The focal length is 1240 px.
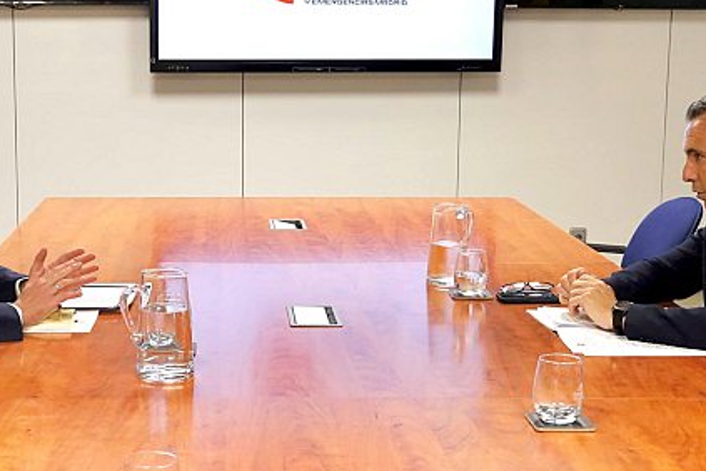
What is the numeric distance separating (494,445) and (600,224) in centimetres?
497

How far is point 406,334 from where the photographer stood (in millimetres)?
2877

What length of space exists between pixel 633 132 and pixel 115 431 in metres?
5.16

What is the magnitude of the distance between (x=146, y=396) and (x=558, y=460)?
0.81 meters

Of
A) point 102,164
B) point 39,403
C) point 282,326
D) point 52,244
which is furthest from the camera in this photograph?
point 102,164

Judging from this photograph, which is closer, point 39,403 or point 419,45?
point 39,403

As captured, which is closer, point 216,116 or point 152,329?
point 152,329

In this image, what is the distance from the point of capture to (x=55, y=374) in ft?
8.27

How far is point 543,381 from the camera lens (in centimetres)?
224

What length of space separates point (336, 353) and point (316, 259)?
43.0 inches

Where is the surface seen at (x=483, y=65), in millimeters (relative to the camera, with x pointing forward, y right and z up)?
(6580, 688, 896)

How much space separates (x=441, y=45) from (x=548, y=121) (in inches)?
29.3

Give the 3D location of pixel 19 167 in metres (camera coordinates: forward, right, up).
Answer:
(6.49, -1.76, 0.36)

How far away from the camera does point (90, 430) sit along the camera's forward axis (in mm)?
2167

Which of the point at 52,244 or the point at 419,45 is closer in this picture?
the point at 52,244

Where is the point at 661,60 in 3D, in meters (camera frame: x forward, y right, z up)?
(6.79, 1.68, 0.95)

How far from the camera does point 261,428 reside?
2.19 m

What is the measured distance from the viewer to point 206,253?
3871 mm

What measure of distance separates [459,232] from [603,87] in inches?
137

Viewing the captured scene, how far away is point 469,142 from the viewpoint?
6.76 meters

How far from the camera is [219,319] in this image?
118 inches

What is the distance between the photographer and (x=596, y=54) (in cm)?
675

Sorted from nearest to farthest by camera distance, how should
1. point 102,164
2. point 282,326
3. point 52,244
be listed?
point 282,326
point 52,244
point 102,164
